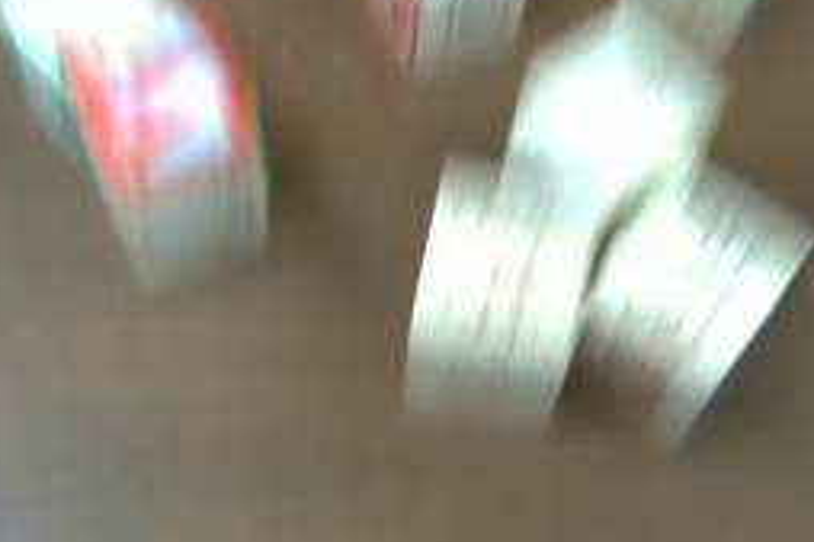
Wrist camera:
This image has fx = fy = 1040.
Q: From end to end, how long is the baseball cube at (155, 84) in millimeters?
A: roughly 47 mm
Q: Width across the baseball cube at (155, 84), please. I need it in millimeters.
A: roughly 32 mm
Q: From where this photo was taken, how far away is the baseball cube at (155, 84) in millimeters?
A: roughly 199 mm
